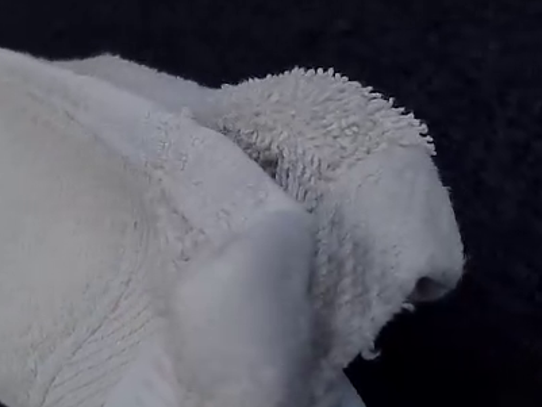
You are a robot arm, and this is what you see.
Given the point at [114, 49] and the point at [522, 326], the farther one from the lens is the point at [114, 49].
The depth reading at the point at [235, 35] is 219 millimetres.
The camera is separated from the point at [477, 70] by 188 millimetres.
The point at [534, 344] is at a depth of 161 millimetres.
